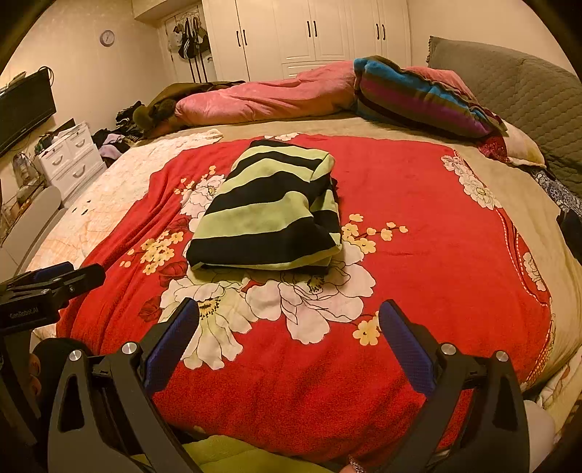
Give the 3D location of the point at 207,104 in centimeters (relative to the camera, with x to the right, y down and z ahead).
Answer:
(-39.0, -64.4, 87.5)

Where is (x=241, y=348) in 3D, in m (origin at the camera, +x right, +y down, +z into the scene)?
(-0.051, 0.116, 0.213)

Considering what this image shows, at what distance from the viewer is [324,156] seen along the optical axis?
349 mm

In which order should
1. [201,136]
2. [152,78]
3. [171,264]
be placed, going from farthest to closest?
[152,78] → [201,136] → [171,264]

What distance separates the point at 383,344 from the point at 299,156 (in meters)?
0.30

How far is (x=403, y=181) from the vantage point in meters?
0.40

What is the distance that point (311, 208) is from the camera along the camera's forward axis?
12.28 inches

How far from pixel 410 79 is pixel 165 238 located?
0.82 m

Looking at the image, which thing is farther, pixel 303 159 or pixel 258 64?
pixel 258 64

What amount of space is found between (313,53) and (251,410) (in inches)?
112.64

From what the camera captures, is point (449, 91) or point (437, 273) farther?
point (449, 91)

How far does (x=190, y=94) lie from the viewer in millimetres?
956

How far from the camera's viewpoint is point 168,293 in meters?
0.28

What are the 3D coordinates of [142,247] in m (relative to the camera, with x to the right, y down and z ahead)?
(-0.269, 0.014, 0.347)

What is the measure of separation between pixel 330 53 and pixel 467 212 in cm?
257.6

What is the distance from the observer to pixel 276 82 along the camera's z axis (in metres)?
0.82

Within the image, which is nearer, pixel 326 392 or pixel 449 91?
pixel 326 392

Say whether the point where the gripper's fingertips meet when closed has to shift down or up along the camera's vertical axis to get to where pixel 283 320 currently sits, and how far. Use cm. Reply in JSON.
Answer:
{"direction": "down", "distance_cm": 5.1}

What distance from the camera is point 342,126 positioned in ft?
2.32

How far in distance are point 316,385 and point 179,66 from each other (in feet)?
12.61

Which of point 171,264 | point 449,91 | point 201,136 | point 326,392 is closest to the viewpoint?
point 326,392

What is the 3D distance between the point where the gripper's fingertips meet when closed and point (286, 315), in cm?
11.4

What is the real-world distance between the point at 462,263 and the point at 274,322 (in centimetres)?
26.9

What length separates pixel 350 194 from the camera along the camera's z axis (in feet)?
1.28

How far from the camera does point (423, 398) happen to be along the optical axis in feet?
0.46

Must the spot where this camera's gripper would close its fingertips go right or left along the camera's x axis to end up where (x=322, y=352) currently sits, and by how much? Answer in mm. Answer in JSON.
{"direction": "right", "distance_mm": 32}

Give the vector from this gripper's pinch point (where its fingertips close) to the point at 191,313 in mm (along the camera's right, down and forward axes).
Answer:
(-51, 1, -28)
